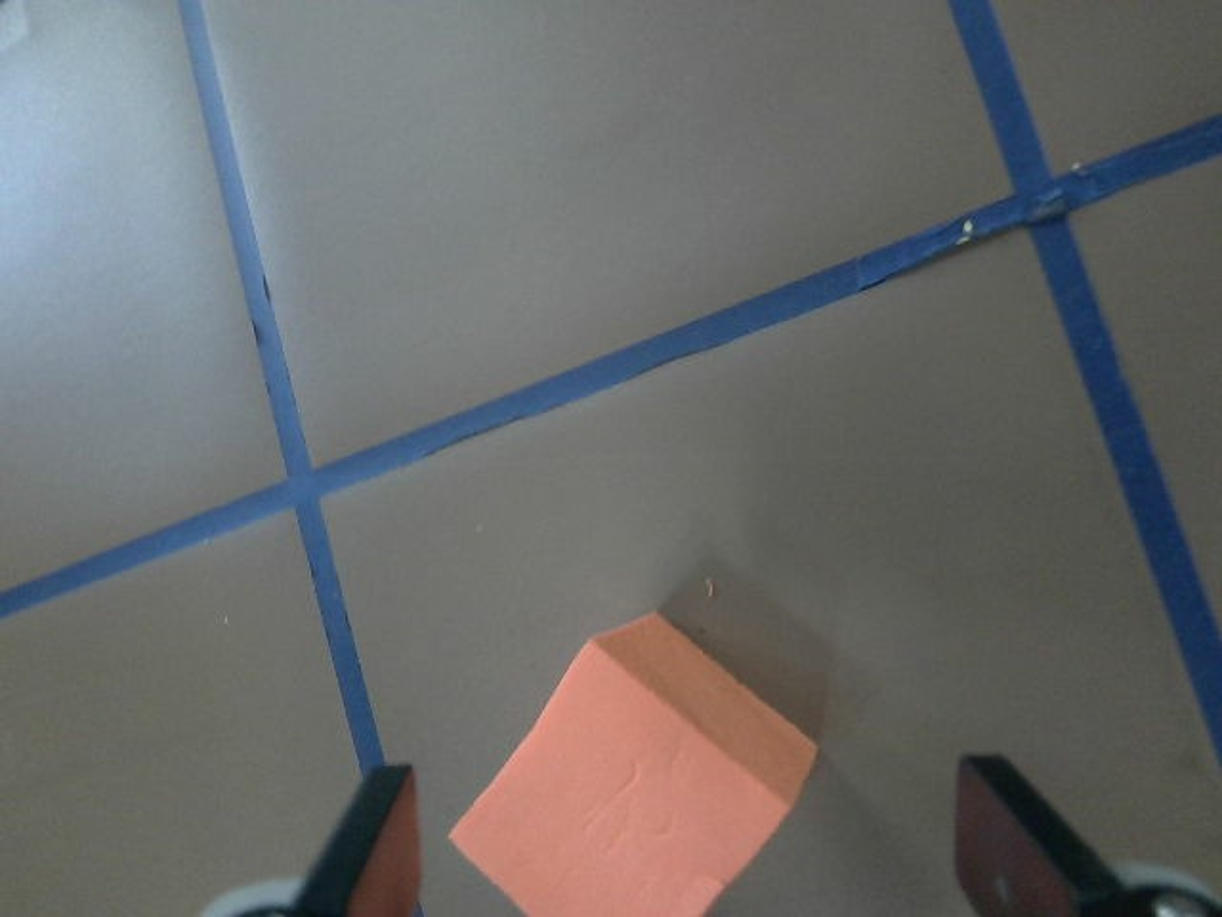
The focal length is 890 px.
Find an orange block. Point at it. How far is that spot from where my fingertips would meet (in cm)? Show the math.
Where the fingertips would meet: at (681, 781), depth ≈ 16.0 cm
Orange block: at (655, 774), depth ≈ 20.1 cm
Forward = object depth − fingertip depth = 20.1 − 16.0 = 4.1 cm
Right of the fingertips ≈ -0.3 cm
Down from the fingertips ≈ 1.3 cm
Total distance = √(forward² + right² + down²) = √(4.1² + (-0.3)² + 1.3²) = 4.3 cm
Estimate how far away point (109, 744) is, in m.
0.325
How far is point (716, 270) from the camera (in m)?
0.265
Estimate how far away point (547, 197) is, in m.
0.283
